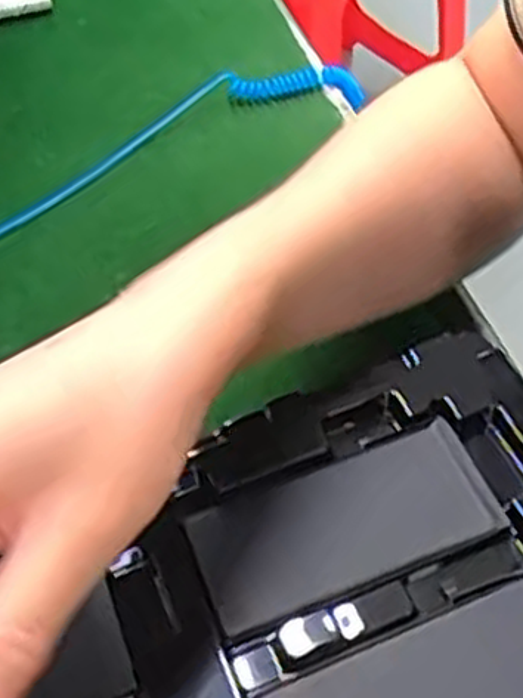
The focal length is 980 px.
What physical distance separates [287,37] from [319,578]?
34.8 cm

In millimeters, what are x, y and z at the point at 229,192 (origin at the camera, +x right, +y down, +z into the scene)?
(-16, -78, 486)

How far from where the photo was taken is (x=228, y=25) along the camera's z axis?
0.574 m

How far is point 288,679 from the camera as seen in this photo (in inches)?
12.09

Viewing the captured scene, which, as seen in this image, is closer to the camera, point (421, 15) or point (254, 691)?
point (254, 691)

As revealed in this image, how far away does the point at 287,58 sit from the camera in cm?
55.3

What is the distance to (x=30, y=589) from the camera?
0.231 metres

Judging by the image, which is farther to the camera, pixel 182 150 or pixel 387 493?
pixel 182 150

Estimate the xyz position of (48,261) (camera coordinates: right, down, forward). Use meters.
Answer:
(-0.100, -0.041, 0.456)

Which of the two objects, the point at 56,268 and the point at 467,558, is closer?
the point at 467,558

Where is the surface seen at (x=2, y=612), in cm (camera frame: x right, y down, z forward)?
(-5.9, 5.9, 22.8)

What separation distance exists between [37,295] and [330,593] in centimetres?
20.3

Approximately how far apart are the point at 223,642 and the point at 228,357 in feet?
0.313

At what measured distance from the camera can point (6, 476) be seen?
9.11 inches

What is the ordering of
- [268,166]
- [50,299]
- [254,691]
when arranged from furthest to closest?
[268,166] > [50,299] > [254,691]

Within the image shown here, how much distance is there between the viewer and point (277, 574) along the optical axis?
0.329 metres

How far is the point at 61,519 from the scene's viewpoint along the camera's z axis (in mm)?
236

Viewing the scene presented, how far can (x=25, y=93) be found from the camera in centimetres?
52.4

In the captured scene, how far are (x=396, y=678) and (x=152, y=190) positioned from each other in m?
0.267

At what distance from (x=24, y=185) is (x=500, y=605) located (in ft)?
0.979

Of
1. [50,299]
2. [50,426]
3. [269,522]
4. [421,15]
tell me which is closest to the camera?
[50,426]

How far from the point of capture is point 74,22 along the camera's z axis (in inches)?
22.57

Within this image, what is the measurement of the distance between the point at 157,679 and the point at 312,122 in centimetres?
30.9
